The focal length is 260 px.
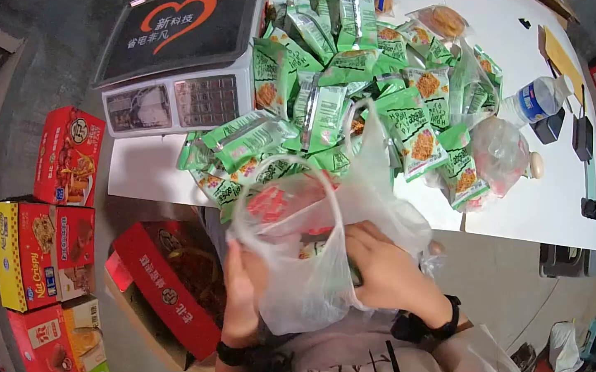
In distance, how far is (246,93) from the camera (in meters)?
0.378

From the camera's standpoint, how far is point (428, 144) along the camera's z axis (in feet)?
1.111

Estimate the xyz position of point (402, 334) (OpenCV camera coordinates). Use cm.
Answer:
(14.7, 20.1, 28.5)

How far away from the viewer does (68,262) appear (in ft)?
2.298

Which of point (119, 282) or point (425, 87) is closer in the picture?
point (425, 87)

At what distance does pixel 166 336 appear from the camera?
0.574 m

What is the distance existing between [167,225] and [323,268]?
753 mm

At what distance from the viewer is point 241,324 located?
311 mm

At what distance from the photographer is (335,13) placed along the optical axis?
0.368 m

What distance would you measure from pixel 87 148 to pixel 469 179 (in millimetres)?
1345

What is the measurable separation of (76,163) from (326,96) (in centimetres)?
108.9

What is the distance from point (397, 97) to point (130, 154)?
50.9 centimetres

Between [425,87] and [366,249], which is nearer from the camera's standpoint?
[366,249]

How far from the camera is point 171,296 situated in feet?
1.896

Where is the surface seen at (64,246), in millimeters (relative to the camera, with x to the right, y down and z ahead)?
(-963, 231, 690)

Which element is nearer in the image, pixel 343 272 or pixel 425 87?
pixel 343 272

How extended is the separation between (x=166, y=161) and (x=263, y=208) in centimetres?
26.6

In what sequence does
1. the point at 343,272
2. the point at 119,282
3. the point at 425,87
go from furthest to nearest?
the point at 119,282
the point at 425,87
the point at 343,272

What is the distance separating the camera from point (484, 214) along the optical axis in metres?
0.369

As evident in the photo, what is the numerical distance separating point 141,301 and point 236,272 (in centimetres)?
53.8

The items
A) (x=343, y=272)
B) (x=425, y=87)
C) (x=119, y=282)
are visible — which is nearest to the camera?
(x=343, y=272)

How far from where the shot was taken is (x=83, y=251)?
80.6 cm

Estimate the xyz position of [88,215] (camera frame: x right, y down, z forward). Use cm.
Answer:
(-95.7, 11.8, 86.8)
